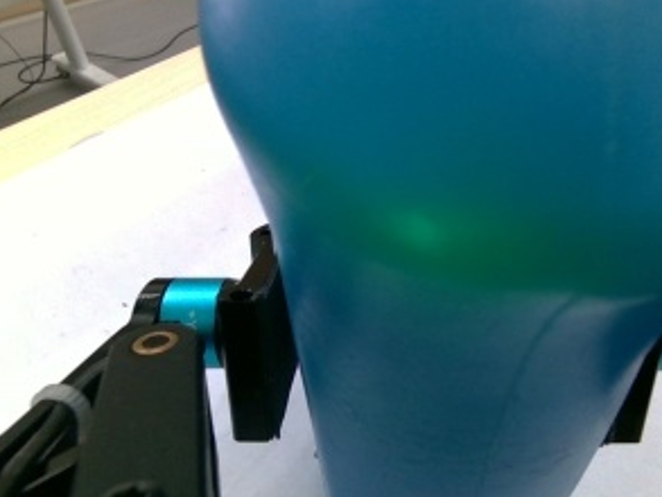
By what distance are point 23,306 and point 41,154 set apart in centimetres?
15.3

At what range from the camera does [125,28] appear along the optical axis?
2.080m

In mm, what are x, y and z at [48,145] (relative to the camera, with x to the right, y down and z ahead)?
(-187, -69, 344)

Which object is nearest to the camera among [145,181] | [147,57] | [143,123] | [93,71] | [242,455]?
[242,455]

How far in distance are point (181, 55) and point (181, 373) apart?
415 mm

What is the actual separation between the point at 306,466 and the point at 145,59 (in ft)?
6.543

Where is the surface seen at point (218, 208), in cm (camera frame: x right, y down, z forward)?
(-5.8, -2.1, 26.2)

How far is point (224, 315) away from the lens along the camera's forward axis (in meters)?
0.086

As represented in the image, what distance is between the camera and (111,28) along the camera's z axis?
2.081 metres

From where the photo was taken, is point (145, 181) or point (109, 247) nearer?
point (109, 247)

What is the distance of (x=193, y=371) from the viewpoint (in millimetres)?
67

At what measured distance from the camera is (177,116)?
0.327 m

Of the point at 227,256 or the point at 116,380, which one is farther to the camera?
the point at 227,256

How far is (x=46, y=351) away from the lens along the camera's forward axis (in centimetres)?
20.7

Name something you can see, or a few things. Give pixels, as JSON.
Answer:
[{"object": "bottle", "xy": [509, 202]}]

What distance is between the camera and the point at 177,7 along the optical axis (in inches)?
88.00

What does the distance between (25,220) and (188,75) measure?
189 millimetres

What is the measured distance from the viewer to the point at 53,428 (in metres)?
0.068
